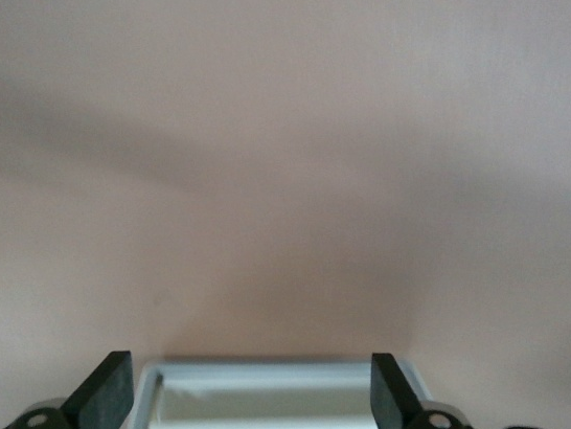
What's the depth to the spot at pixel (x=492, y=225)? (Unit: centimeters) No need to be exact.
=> 38 centimeters
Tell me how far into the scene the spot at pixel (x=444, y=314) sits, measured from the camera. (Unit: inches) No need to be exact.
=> 17 inches
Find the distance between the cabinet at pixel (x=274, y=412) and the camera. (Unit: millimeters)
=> 413 millimeters
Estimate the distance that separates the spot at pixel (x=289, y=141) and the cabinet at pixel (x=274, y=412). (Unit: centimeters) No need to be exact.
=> 28 centimeters
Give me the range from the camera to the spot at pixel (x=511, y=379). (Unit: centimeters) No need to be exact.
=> 48 centimeters
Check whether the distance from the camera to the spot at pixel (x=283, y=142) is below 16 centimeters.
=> no
